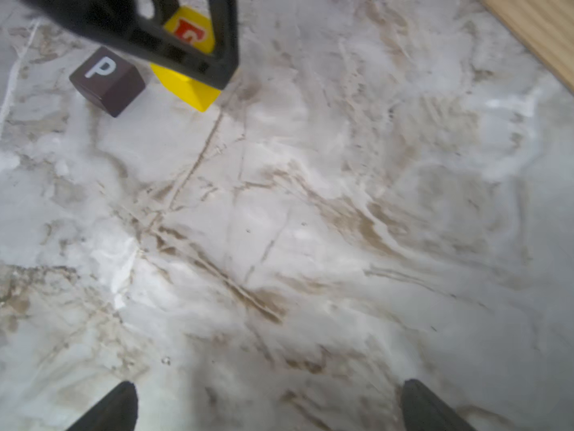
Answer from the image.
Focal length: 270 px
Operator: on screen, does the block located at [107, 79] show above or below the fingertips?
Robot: above
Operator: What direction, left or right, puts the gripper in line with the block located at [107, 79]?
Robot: left
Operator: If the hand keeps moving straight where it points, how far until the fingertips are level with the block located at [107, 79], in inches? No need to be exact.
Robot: approx. 5 in
